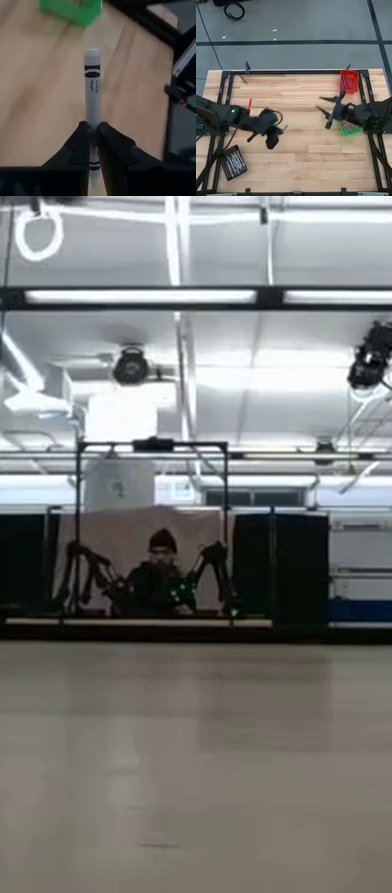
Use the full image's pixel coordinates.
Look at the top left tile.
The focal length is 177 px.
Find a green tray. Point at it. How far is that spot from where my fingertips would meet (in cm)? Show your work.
Where the fingertips would meet: pixel (95, 130), depth ~ 11.0 cm
Green tray: pixel (69, 8), depth ~ 40.7 cm
Forward = object depth - fingertip depth = 40.7 - 11.0 = 29.7 cm
Right of the fingertips ~ -3.3 cm
Down from the fingertips ~ -23.0 cm
Total distance = sqrt(forward**2 + right**2 + down**2) = sqrt(29.7**2 + (-3.3)**2 + (-23.0)**2) = 37.7 cm
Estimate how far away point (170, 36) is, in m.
0.571
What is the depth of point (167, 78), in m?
0.518
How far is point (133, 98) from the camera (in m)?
0.437
